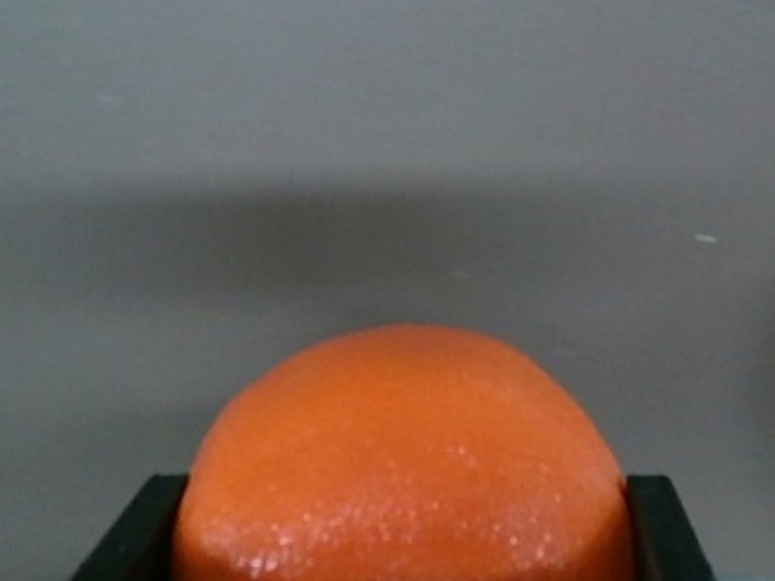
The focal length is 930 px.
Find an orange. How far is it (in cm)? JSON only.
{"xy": [403, 551], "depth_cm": 12.7}
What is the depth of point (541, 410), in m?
0.149
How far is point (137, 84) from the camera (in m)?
0.242
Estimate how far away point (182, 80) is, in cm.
24.4
